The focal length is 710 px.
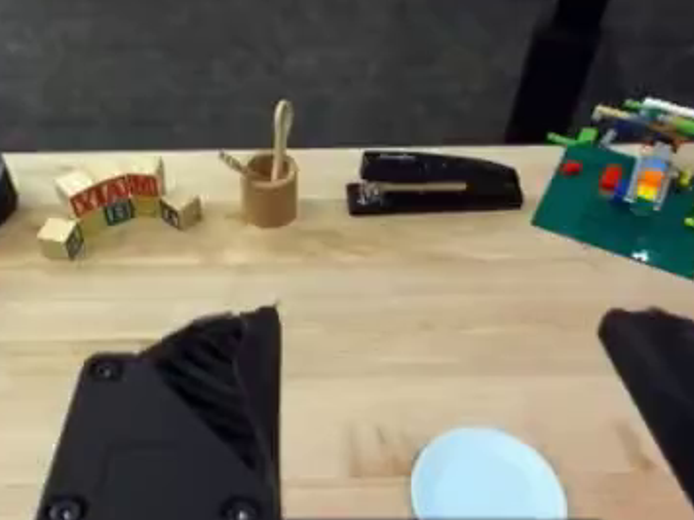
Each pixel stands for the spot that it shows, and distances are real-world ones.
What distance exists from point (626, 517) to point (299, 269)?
0.35 meters

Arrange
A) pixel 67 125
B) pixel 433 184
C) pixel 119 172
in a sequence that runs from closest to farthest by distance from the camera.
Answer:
pixel 119 172
pixel 433 184
pixel 67 125

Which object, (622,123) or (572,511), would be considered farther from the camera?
(622,123)

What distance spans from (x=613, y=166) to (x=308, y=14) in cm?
221.5

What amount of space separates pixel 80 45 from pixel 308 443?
7.927 feet

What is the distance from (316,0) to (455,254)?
2377 millimetres

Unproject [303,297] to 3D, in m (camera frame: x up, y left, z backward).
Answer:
(-0.035, 0.042, -0.674)

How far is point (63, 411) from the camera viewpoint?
57.5 cm

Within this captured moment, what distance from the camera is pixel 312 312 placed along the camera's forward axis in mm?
662

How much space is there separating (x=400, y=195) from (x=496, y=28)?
2.21 meters

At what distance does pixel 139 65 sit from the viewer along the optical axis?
2509mm

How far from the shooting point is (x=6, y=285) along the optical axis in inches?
26.16

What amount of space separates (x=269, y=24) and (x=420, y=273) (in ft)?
7.38

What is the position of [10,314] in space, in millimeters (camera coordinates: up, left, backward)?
(-51, 316, -641)

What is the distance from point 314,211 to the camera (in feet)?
2.48

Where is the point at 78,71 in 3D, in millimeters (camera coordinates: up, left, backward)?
(676, 957, -2469)

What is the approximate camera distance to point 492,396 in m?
0.61

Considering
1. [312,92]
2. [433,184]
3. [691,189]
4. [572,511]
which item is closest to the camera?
[572,511]

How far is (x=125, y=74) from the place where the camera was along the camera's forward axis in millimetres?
2460

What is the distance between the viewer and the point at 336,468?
55.9 cm

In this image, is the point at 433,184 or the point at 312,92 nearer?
the point at 433,184

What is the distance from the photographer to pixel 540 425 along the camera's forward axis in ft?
1.96

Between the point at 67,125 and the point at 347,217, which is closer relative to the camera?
the point at 347,217
